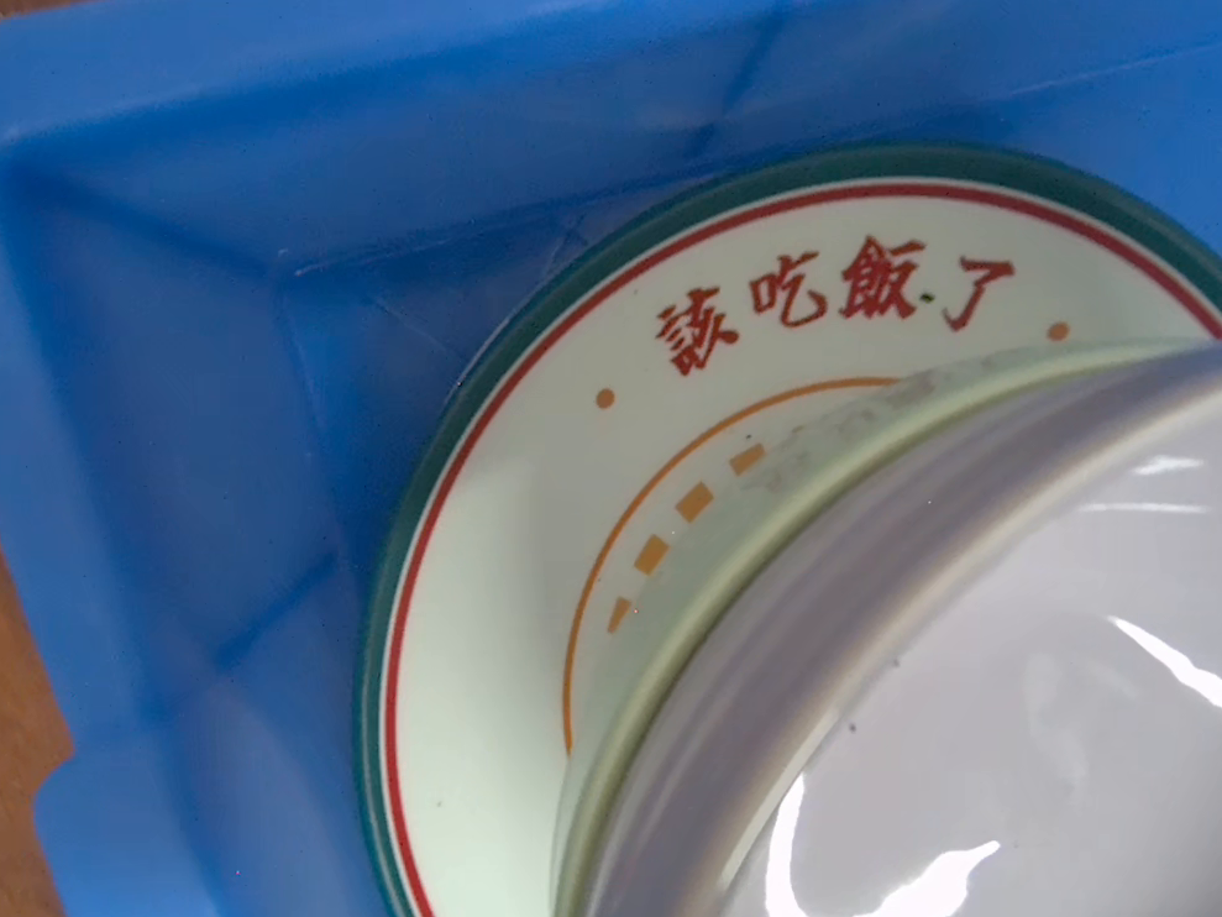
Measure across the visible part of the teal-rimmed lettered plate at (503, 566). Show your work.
Real size ≈ 16.7 cm
Edges: (363, 793), (1069, 170)
Size in pixels = √((1069 − 363)² + (793 − 170)²) = 942 px
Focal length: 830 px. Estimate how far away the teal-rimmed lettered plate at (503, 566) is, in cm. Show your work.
Distance from the camera = focal length × real size ÷ size in pixels = 830 × 16.7 ÷ 942 = 14.7 cm
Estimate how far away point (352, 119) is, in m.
0.108
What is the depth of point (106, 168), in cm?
10.4
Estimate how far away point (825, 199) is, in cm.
14.9
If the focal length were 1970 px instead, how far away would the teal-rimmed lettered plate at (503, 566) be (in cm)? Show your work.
Distance from the camera = focal length × real size ÷ size in pixels = 1970 × 16.7 ÷ 942 = 34.9 cm
